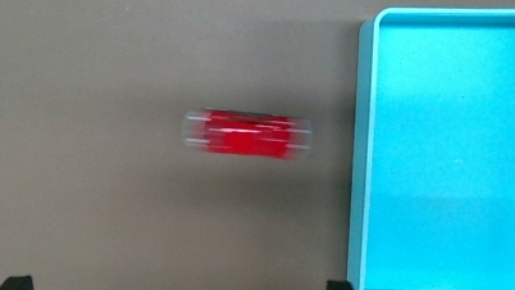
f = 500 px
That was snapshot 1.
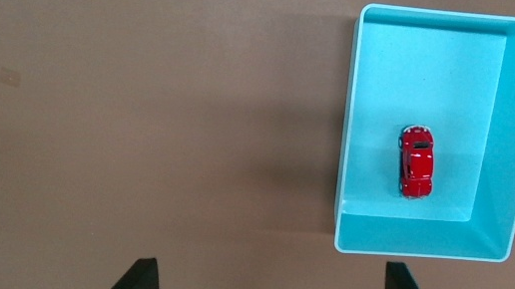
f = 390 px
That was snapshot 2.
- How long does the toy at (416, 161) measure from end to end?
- 10.4 centimeters
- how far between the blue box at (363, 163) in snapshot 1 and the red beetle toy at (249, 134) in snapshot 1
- 11.3 centimeters
